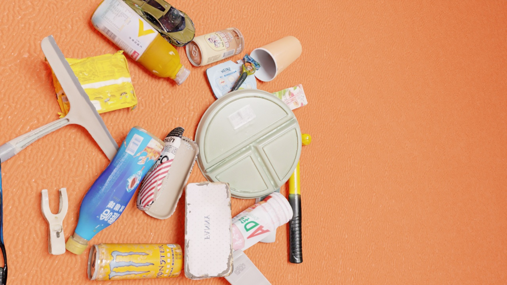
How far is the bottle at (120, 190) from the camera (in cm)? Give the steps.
Endpoints: (150, 133), (71, 252)
Physical size ≈ 23.3 cm
Size in the image = sqrt((150 - 71)^2 + (252 - 133)^2) = 143 px
Focal length ≈ 360 px
Distance from the camera = focal length * physical size / size in the image = 360 * 23.3 / 143 = 58.7 cm
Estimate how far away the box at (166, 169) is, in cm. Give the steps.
Endpoints: (183, 128), (147, 214)
Physical size ≈ 16.9 cm
Size in the image = sqrt((183 - 147)^2 + (214 - 128)^2) = 93 px
Distance from the camera = focal length * physical size / size in the image = 360 * 16.9 / 93 = 65.4 cm
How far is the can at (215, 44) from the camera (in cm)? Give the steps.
Endpoints: (186, 56), (243, 37)
Physical size ≈ 12.5 cm
Size in the image = sqrt((243 - 186)^2 + (56 - 37)^2) = 60 px
Distance from the camera = focal length * physical size / size in the image = 360 * 12.5 / 60 = 75.0 cm
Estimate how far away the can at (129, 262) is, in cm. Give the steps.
Endpoints: (88, 261), (182, 261)
Physical size ≈ 15.8 cm
Size in the image = 182 - 88 = 94 px
Distance from the camera = focal length * physical size / size in the image = 360 * 15.8 / 94 = 60.5 cm
